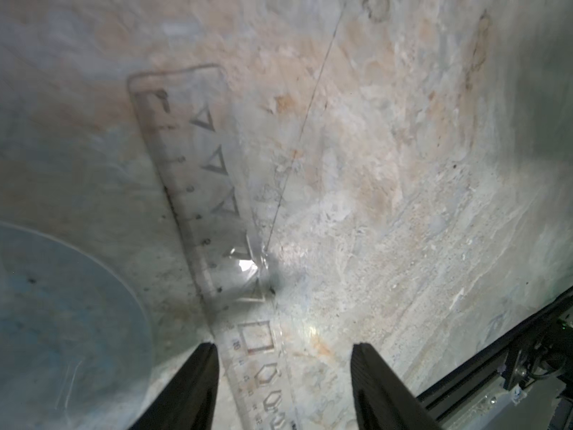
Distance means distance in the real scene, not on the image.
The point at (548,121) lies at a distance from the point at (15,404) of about 14.4 inches.
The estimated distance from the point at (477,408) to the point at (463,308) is 6.6 inches.
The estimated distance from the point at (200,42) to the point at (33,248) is 3.1 inches.
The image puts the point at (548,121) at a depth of 8.2 inches.
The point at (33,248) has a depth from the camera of 2.8 inches.
